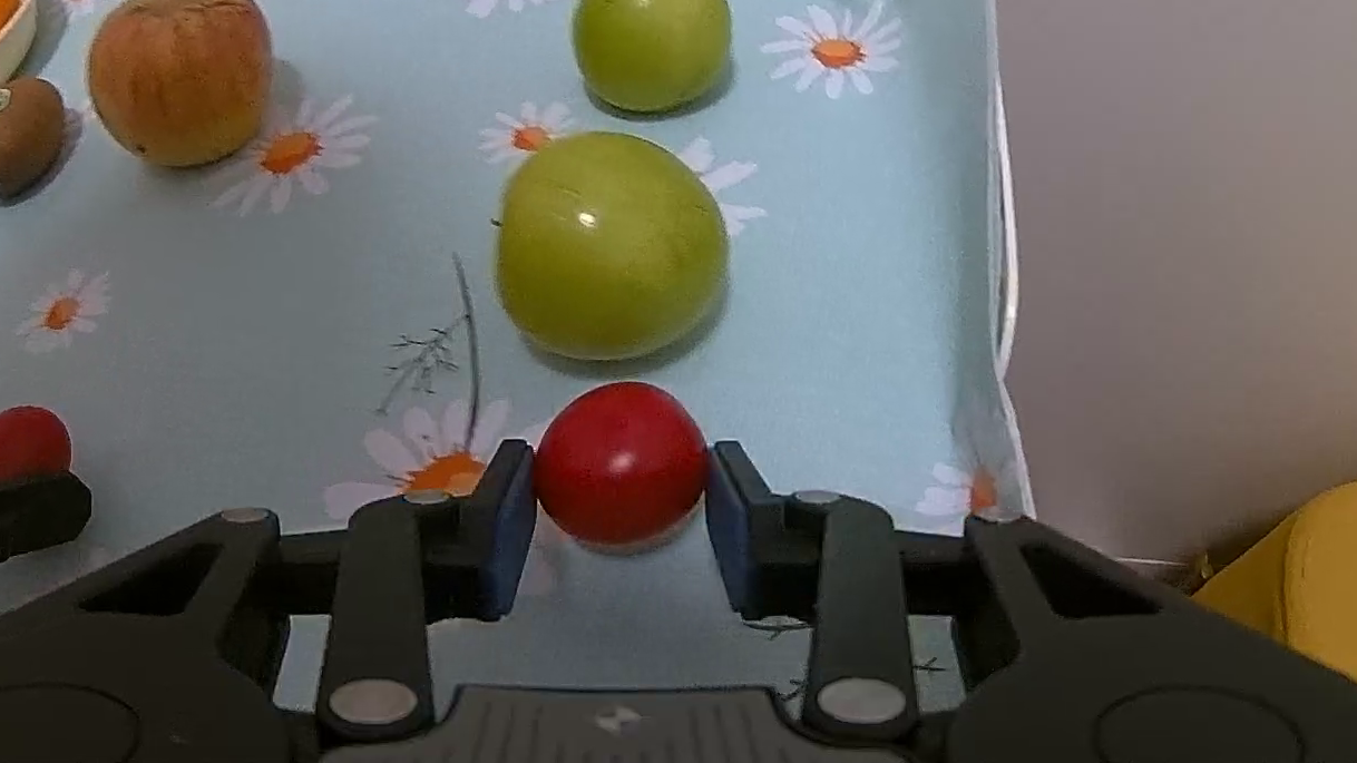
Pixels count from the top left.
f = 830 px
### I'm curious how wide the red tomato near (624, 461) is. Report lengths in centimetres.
Probably around 3.0 cm.

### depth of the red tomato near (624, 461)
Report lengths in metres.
Its depth is about 0.135 m.

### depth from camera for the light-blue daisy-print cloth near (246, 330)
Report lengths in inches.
Depth: 9.2 in.

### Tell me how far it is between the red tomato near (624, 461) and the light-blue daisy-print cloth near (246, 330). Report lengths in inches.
About 5.9 in, straight-line.

